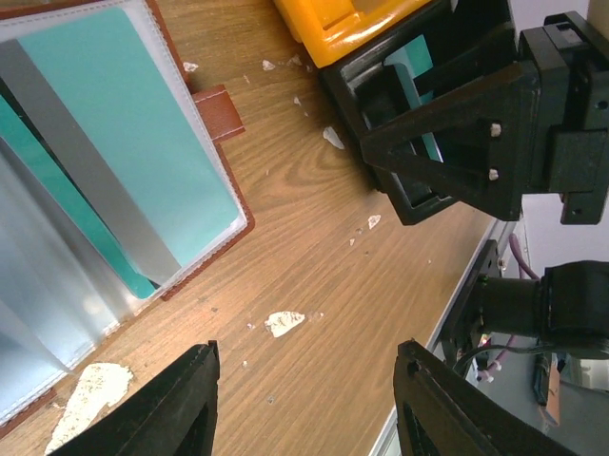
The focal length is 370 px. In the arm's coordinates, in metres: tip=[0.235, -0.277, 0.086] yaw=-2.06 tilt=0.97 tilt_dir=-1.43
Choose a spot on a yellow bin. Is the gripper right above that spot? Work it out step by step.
Yellow bin: at (333, 28)
Spot straight below the gripper: (155, 330)
Gap right in the image ~ 0.064 m
Gap up in the image ~ 0.135 m
Image right, in the arm's axes = (cos(yaw), sin(yaw)) = (cos(-2.06), sin(-2.06)) = (-0.470, -0.883)
Image up, in the arm's axes = (-sin(yaw), cos(yaw)) = (0.883, -0.470)
Move = gap right * image right + gap up * image up = 0.064 * (-0.470, -0.883) + 0.135 * (0.883, -0.470) = (0.089, -0.120) m
Goal = tip + move = (0.235, -0.277) + (0.089, -0.120) = (0.324, -0.397) m
Length of the move = sqrt(0.089**2 + (-0.120)**2) = 0.149 m
Lined up (within 0.02 m)? 0.149 >= 0.02, so no
